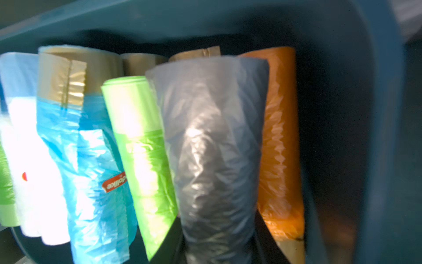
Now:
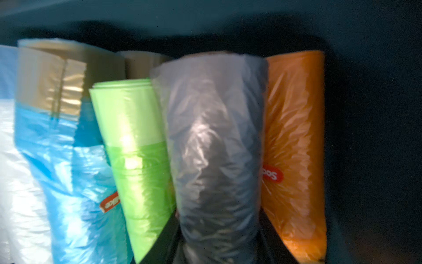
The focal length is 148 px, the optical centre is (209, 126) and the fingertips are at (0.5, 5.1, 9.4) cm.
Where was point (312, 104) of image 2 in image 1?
[283, 94]
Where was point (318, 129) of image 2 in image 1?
[290, 117]
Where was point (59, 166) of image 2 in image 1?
[67, 147]
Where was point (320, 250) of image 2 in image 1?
[296, 230]
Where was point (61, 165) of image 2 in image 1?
[69, 146]
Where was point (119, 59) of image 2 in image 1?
[117, 59]
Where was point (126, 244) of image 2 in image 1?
[126, 223]
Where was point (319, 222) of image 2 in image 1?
[294, 203]
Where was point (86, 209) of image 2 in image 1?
[91, 188]
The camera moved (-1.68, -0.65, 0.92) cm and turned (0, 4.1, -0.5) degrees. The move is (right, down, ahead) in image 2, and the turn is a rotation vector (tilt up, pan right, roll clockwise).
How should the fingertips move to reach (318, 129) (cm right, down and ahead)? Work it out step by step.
In image 1: (290, 117)
Lens distortion: small
Without the rotation = (290, 117) rotated by (0, -4.1, 0.5) degrees = (277, 118)
Parallax in x = 277 − 318 = -41 px
Pixels from centre = 277 − 209 = 68 px
Depth = (focal length × move right − pixels from centre × move ahead) / parallax = (148 × (-1.68) − 68 × 0.92) / (-41) = (-248.64 − 62.56) / (-41) = -311.2 / (-41) = 7.6 cm
Right of the camera = (x − centre x) × depth / focal length = (318 − 209) × 7.6 / 148 = 5.6 cm
Down from the camera = (y − centre y) × depth / focal length = (129 − 126) × 7.6 / 148 = 0.2 cm
Offset = (right, down, depth) − fingertips = (5.6, 0.2, 7.6) − (0.5, 5.1, 9.4) = (5.1, -4.9, -1.8) cm
Between the fingers? no
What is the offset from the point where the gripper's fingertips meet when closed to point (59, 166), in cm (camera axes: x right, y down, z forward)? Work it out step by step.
In image 1: (67, 147)
Lens distortion: small, but non-square pixels can throw off triangulation
Depth ≈ 7.5 cm
Right of the camera ≈ -7.7 cm
Down from the camera ≈ 1.9 cm
Offset = (right, down, depth) − fingertips = (-7.7, 1.9, 7.5) − (0.5, 5.1, 9.4) = (-8.2, -3.2, -1.9) cm
Between the fingers? no
